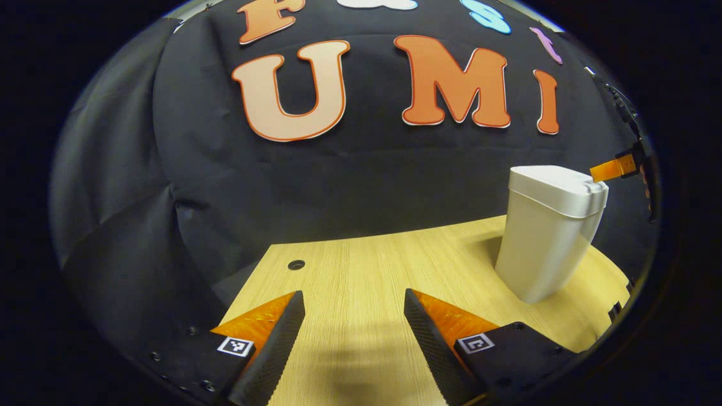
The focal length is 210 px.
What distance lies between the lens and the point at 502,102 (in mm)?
337

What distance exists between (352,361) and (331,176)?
0.388 meters

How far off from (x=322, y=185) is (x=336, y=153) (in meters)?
0.084

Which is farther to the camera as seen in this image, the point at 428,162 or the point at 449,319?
the point at 428,162

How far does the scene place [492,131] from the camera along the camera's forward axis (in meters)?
0.388

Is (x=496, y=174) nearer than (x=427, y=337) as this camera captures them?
No

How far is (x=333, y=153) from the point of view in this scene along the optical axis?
0.399 metres

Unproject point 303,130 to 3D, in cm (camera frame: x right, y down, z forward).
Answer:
(-11.1, -16.2, 36.9)

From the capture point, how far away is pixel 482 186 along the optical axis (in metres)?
0.461

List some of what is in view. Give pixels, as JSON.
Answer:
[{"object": "wooden desktop", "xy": [359, 273]}]

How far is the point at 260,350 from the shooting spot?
60 mm

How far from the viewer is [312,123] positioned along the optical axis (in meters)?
0.365

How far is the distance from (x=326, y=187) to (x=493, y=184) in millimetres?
424

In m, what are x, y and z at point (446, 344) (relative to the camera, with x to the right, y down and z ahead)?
(0.041, 0.075, 0.067)

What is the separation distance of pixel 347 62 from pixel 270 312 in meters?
0.439

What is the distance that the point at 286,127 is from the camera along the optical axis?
1.192 feet

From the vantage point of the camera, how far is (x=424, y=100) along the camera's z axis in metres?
0.355
